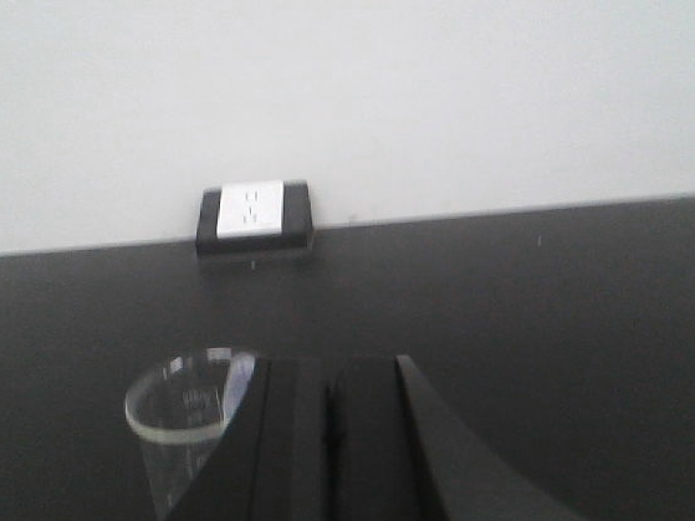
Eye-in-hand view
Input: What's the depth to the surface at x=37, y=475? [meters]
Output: 0.410 m
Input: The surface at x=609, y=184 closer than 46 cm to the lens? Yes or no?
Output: no
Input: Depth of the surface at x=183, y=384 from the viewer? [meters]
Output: 0.337 m
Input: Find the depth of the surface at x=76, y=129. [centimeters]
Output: 80.9 cm
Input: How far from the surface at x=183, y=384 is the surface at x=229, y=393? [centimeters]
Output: 2.5 cm
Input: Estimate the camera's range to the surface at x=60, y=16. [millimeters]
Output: 755 mm
